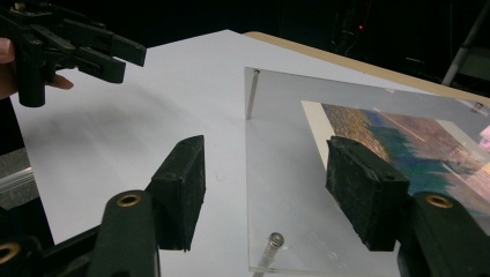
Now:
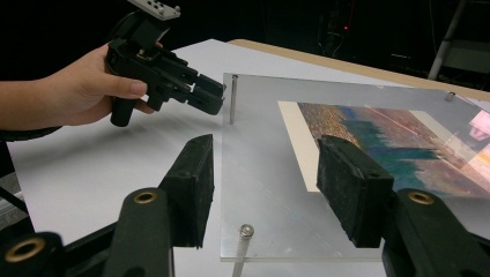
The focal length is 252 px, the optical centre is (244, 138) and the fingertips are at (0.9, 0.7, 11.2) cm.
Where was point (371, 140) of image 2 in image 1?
[399, 149]
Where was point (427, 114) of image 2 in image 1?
[454, 125]
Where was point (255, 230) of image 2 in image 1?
[285, 239]
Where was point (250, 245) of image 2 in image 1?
[276, 254]
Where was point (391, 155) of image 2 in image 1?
[419, 166]
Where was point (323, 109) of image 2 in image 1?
[347, 112]
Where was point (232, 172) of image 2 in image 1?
[256, 173]
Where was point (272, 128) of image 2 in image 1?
[294, 129]
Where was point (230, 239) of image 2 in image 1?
[257, 247]
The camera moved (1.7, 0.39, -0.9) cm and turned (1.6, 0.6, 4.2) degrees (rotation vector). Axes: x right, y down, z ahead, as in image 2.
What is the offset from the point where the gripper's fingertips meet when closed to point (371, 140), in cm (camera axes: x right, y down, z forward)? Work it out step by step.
Same point in image 1: (399, 149)
Lens distortion: small
With the camera's turn undone = (399, 149) rotated by (-1.6, -0.6, -4.2) degrees = (396, 145)
Parallax in x = 396 − 371 = 25 px
Pixels from centre = 396 − 244 = 152 px
Depth = (focal length × move right − pixels from centre × move ahead) ÷ parallax = (252 × 1.7 − 152 × (-0.9)) ÷ 25 = (428.4 − (-136.8)) ÷ 25 = 565.2 ÷ 25 = 22.6 cm
Right of the camera = (x − centre x) × depth ÷ focal length = (371 − 244) × 22.6 ÷ 252 = 11.4 cm
Down from the camera = (y − centre y) × depth ÷ focal length = (140 − 138) × 22.6 ÷ 252 = 0.2 cm
From the fingertips = (right, down, depth) − fingertips = (11.4, 0.2, 22.6) − (0.9, 0.7, 11.2) = (10.5, -0.5, 11.4) cm
If I closed now, would that point be between the fingertips? no
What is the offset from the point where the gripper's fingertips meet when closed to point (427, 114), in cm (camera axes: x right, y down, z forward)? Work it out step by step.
Same point in image 1: (454, 125)
Lens distortion: small
With the camera's turn undone = (454, 125) rotated by (-1.6, -0.6, -4.2) degrees = (448, 117)
Parallax in x = 448 − 427 = 21 px
Pixels from centre = 448 − 244 = 204 px
Depth = (focal length × move right − pixels from centre × move ahead) ÷ parallax = (252 × 1.7 − 204 × (-0.9)) ÷ 21 = (428.4 − (-183.6)) ÷ 21 = 612 ÷ 21 = 29.1 cm
Right of the camera ≈ 21.3 cm
Down from the camera ≈ -2.7 cm
From the fingertips = (right, down, depth) − fingertips = (21.3, -2.7, 29.1) − (0.9, 0.7, 11.2) = (20.4, -3.4, 17.9) cm
If I closed now, would that point be between the fingertips? no
